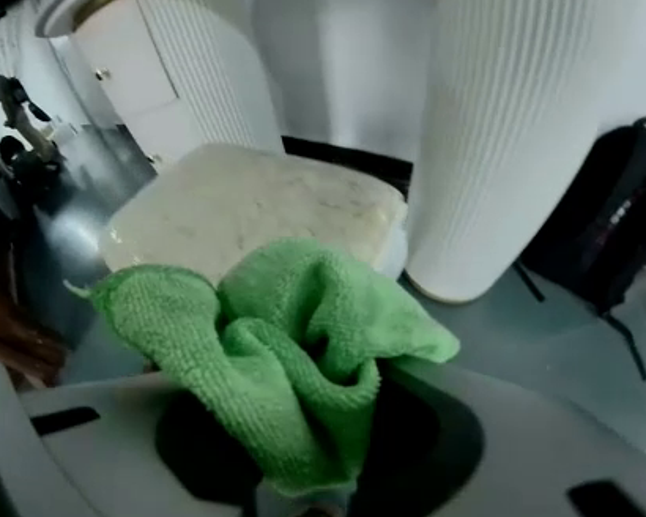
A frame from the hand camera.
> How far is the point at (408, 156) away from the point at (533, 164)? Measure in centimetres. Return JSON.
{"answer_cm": 56.9}
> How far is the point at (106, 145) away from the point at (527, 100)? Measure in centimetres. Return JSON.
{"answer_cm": 264.4}
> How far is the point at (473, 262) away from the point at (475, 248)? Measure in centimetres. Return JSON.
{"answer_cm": 4.3}
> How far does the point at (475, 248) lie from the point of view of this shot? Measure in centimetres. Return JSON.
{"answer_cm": 38.6}
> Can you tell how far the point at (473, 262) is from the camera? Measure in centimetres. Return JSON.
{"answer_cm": 41.6}
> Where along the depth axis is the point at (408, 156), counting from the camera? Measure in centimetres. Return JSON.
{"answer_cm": 75.5}
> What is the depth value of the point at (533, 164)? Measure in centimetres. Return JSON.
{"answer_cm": 23.7}
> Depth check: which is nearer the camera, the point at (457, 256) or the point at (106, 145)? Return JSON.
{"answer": "point at (457, 256)"}
